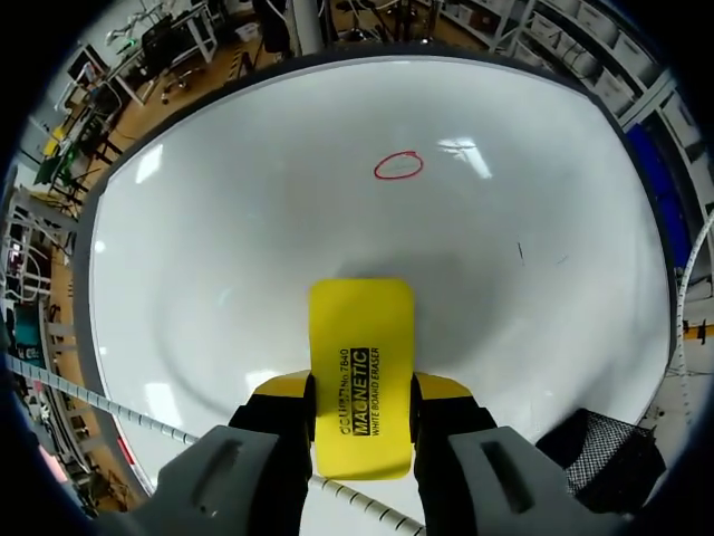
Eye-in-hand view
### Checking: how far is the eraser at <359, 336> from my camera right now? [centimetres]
9.6 centimetres

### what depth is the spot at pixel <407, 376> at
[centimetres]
9.2 centimetres

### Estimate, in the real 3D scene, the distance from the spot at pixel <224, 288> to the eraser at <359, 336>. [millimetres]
102 millimetres

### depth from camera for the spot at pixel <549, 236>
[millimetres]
142 millimetres

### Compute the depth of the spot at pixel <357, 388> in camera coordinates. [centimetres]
9.1 centimetres

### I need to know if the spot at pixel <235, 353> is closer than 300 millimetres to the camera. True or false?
true

